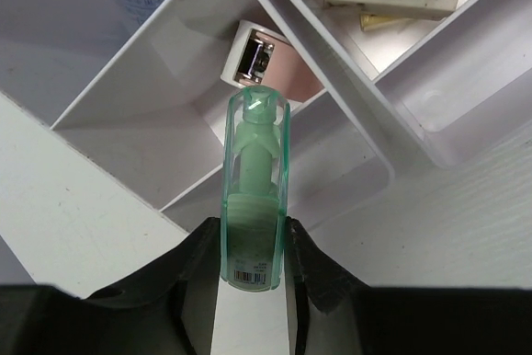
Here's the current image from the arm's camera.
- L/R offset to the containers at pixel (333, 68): Right 1.2in.
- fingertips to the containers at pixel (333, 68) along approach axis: 1.4in.
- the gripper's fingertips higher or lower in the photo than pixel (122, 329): Higher.
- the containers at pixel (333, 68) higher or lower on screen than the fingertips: Higher.
